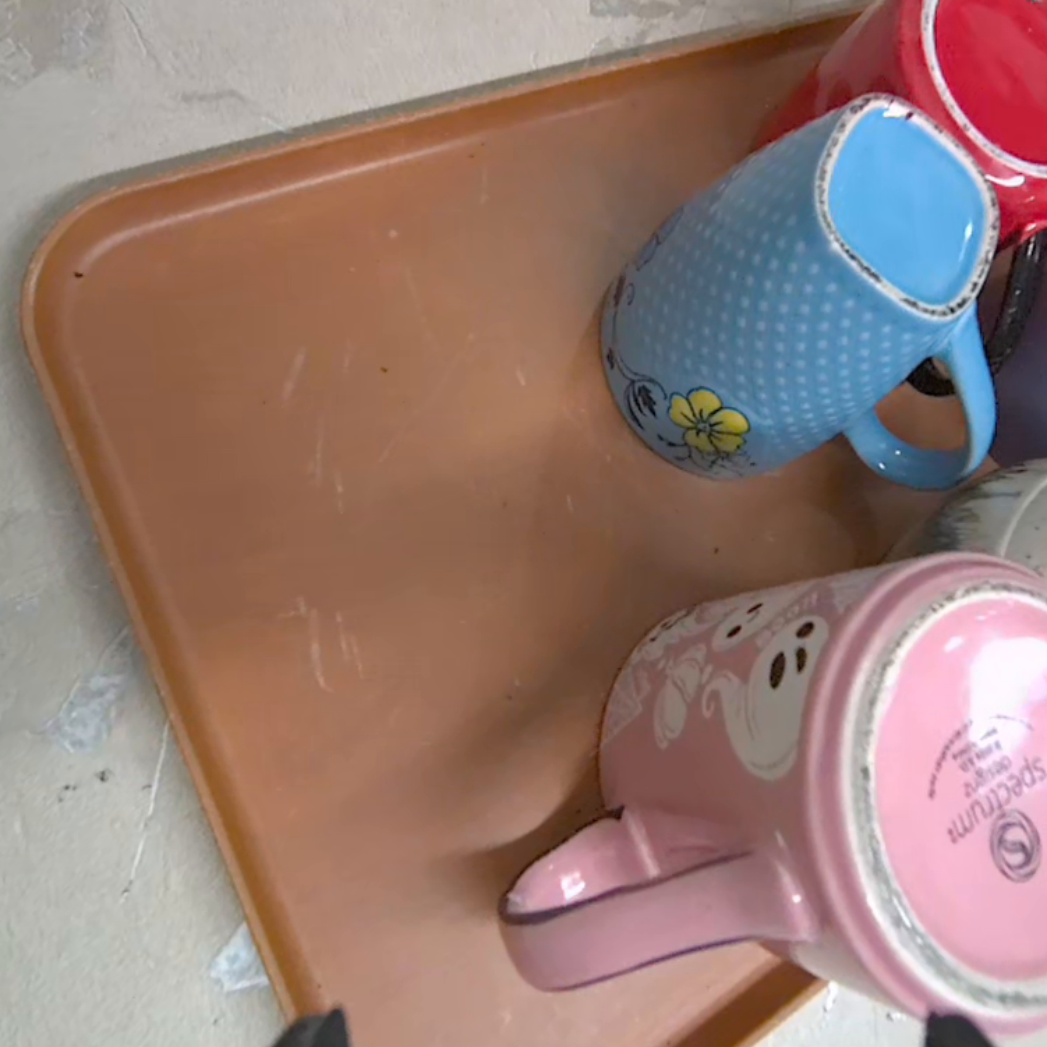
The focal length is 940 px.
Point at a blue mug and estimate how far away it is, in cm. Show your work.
Location: (795, 289)
Edges: (796, 456), (800, 128)
Apparent span = sqrt((800 - 796)^2 + (456 - 128)^2) = 328 px
Actual span: about 8.5 cm
Distance = focal length * actual span / apparent span = 940 * 8.5 / 328 = 24.4 cm
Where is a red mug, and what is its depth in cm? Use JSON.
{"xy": [972, 39], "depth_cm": 27.7}
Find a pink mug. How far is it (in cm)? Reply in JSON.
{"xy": [879, 771], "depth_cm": 17.3}
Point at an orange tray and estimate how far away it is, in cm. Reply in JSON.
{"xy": [396, 527], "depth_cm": 26.6}
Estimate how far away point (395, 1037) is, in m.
0.24
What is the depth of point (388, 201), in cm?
28.7
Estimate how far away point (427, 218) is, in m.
0.29
